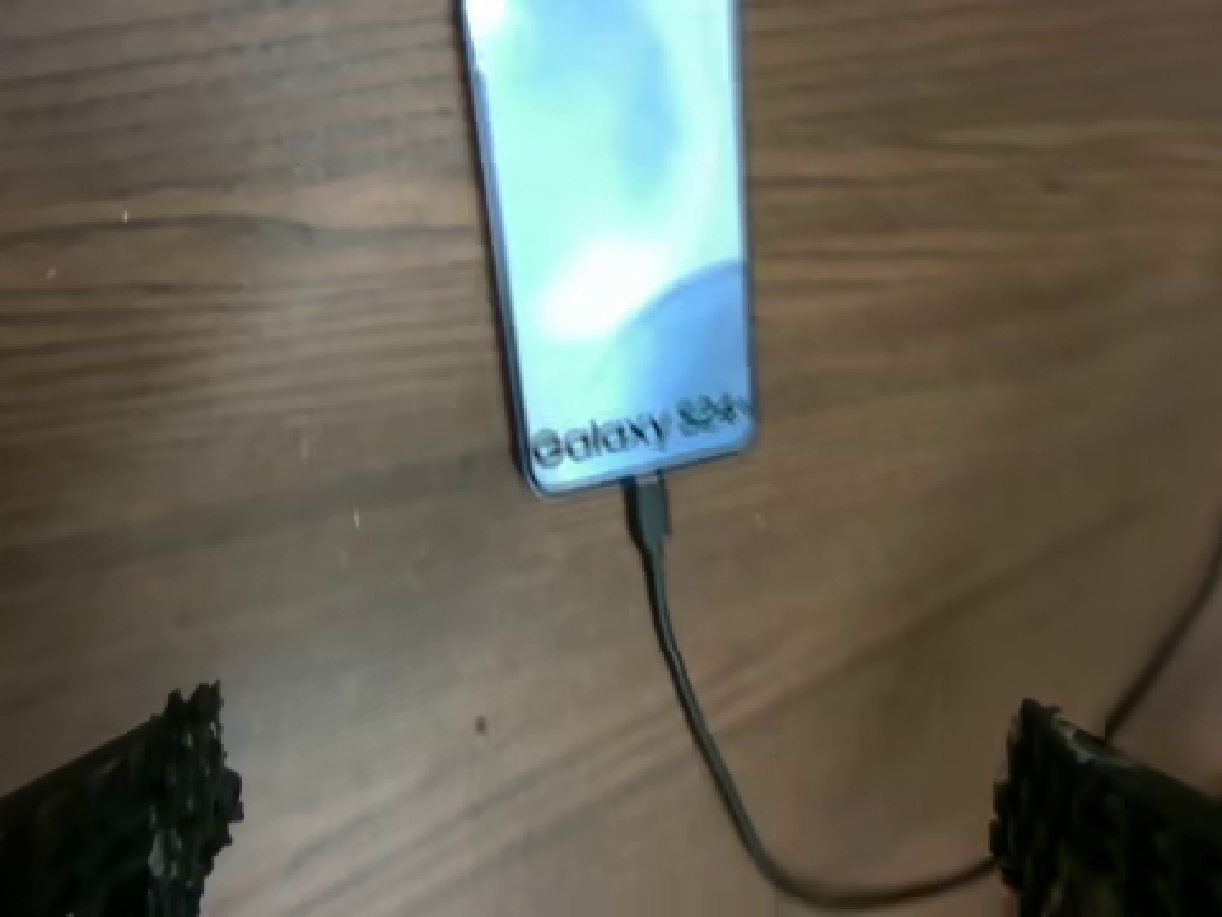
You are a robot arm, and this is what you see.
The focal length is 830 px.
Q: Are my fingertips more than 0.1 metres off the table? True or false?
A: true
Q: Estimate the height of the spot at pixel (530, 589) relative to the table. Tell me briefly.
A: Measured up from the table, the spot at pixel (530, 589) is at 0.000 metres.
